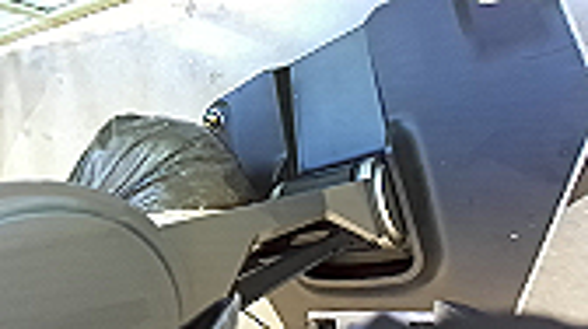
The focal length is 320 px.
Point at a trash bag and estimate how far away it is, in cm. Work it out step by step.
Pixel: (155, 159)
Endpoints: (78, 164), (236, 164)
Span in the image = 236 - 78 = 158 px
True span: about 20.9 cm
Distance from the camera = focal length * true span / span in the image = 320 * 20.9 / 158 = 42.3 cm
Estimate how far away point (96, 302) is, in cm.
13.8
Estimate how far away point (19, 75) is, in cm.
215.2
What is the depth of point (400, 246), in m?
0.434
